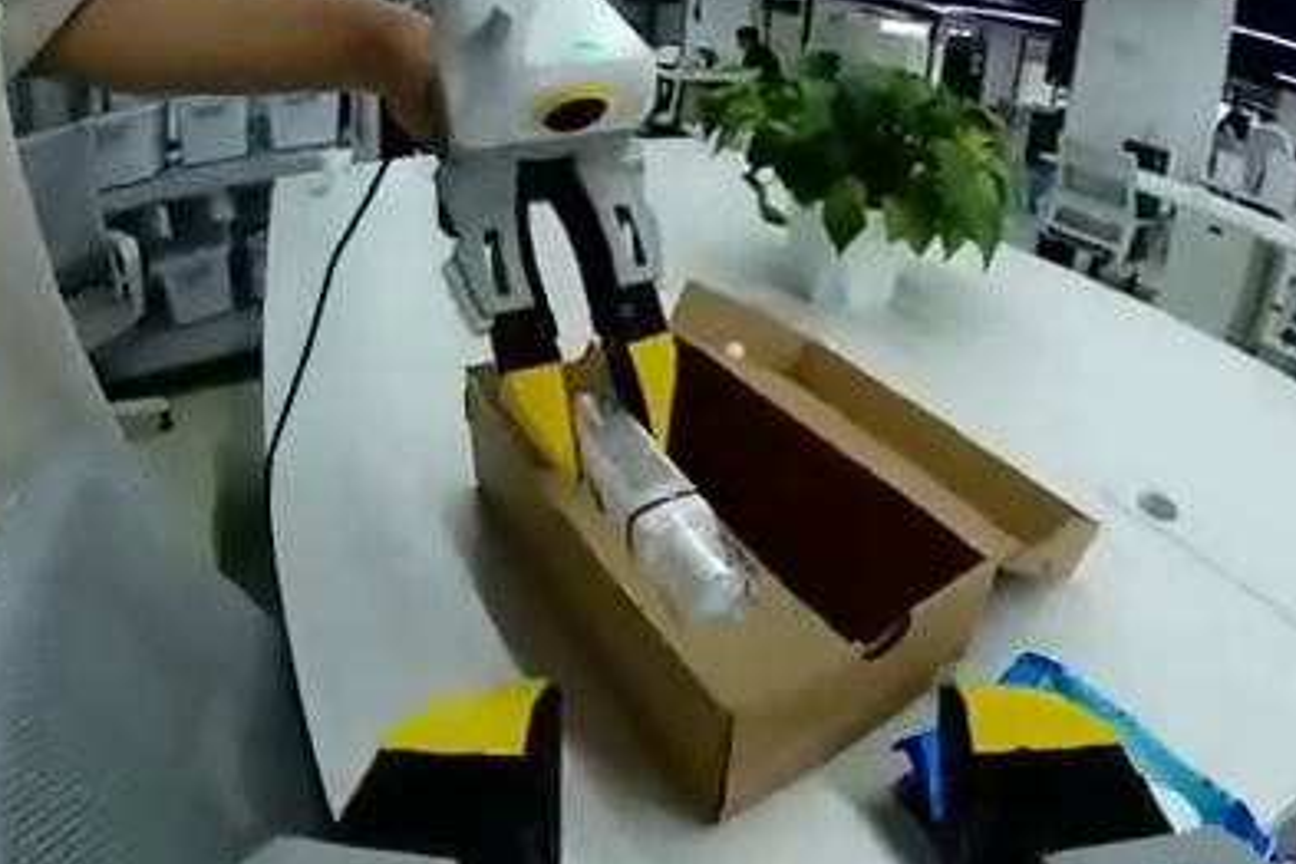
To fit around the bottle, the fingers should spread 3 centimetres.
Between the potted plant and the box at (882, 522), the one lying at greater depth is the potted plant.
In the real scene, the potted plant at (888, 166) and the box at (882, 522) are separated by 47 centimetres, point to point.
